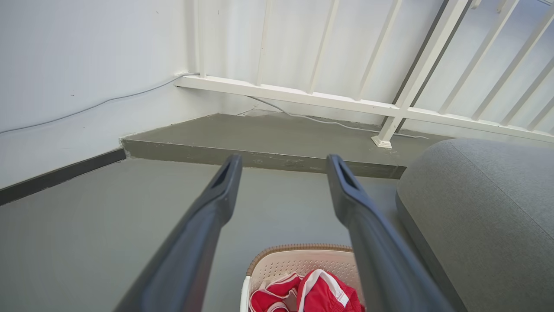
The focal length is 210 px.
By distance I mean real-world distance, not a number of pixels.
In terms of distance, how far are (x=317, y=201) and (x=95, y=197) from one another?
659 mm

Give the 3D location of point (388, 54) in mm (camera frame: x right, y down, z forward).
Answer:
(433, -363, 800)

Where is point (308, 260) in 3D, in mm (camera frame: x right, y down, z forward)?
(70, 240, 453)

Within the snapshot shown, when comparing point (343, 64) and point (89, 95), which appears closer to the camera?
point (89, 95)

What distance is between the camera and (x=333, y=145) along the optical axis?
2.845ft

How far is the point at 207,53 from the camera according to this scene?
726 mm

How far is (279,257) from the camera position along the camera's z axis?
43.8 cm

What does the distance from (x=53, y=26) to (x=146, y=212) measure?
0.477 meters

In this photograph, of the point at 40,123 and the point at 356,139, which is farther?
the point at 356,139

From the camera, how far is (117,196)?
592 millimetres

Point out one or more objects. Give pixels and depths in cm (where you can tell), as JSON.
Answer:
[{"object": "white railing", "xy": [299, 96], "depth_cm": 77.1}, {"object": "thin cable", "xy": [329, 122]}]

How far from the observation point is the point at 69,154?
1.894 ft

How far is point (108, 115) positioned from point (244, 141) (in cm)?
41.8

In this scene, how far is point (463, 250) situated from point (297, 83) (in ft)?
2.312

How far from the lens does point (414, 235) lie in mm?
589

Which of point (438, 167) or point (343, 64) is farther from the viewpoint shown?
point (343, 64)

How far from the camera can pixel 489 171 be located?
44.3cm

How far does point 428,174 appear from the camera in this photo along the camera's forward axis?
1.813 feet
